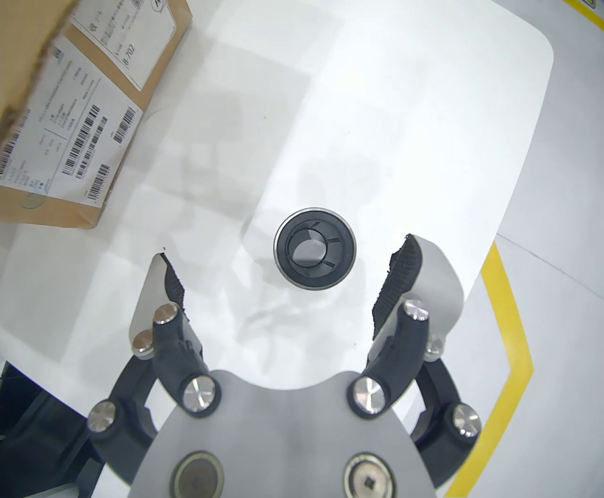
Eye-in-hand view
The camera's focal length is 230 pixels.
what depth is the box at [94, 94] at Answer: 6.3 in, roughly.
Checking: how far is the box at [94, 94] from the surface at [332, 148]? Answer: Close to 7.7 in.
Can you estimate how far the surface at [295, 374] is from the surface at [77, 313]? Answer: approx 8.6 in
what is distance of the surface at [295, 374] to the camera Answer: 8.0 in or so.
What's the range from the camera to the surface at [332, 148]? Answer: Approximately 8.3 in.
